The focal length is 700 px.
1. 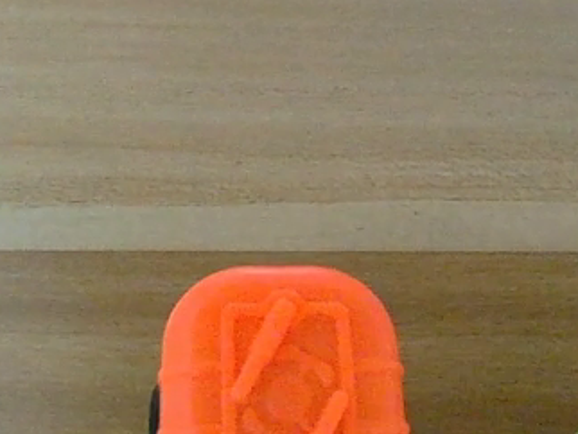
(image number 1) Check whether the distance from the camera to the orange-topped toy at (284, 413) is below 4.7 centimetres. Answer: No
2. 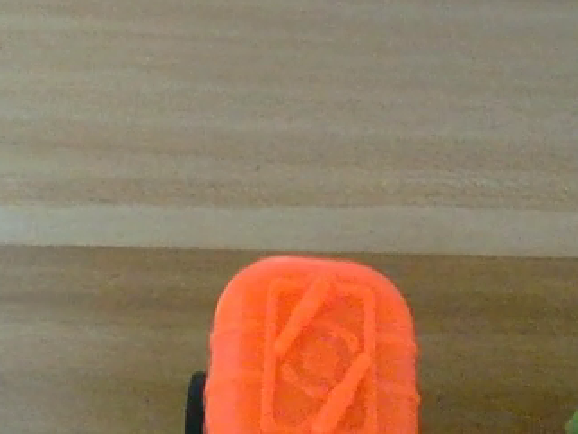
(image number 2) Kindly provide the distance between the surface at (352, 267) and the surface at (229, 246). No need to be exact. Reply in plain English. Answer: Measured in 3D, the distance from the surface at (352, 267) to the surface at (229, 246) is 4 centimetres.
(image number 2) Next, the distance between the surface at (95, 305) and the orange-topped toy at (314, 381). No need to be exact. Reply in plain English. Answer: The segment joining the surface at (95, 305) and the orange-topped toy at (314, 381) has a length of 6 centimetres.
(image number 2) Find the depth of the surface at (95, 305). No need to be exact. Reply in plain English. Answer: The distance between the lens and the surface at (95, 305) is 12 centimetres.
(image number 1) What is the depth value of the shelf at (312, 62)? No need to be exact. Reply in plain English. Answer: The depth of the shelf at (312, 62) is 14 centimetres.
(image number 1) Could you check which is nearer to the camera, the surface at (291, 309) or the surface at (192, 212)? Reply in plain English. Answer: Of the surface at (291, 309) and the surface at (192, 212), the shallower in depth is the surface at (291, 309).
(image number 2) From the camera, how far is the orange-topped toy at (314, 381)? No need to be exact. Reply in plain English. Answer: The estimated depth of the orange-topped toy at (314, 381) from the camera is 8 centimetres.
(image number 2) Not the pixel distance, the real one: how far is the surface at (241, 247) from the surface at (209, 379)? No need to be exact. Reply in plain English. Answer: Measured in 3D, the distance from the surface at (241, 247) to the surface at (209, 379) is 5 centimetres.
